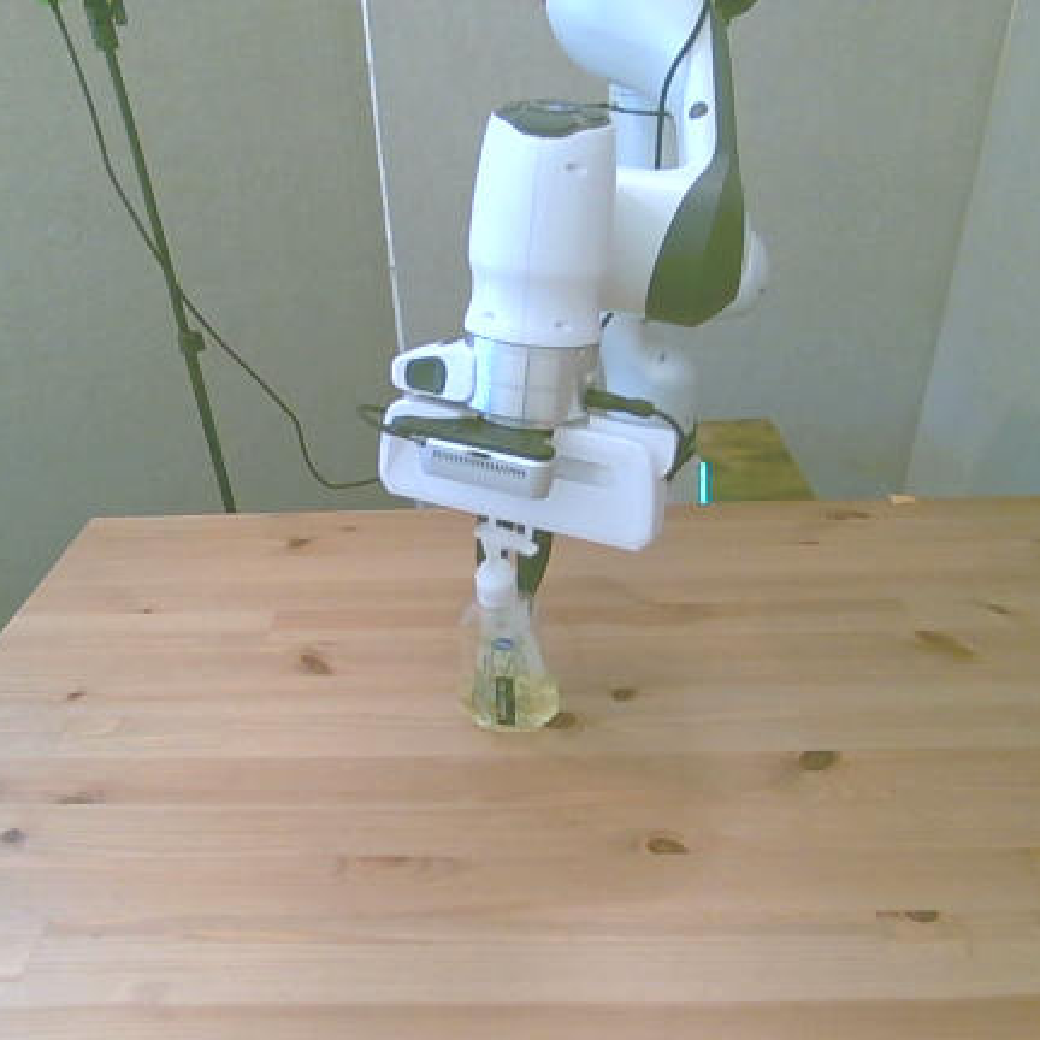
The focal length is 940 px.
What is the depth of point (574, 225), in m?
0.530
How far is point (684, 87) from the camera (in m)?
0.659
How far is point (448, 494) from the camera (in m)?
0.642
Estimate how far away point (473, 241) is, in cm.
55.2
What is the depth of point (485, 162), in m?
0.533
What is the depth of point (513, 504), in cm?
62.4
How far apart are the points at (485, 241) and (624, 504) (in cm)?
17.8
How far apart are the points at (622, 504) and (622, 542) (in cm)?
2.6
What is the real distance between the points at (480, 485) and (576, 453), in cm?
7.3
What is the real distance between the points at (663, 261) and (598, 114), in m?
0.101
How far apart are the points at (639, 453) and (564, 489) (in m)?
0.056
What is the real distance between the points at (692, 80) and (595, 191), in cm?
19.2
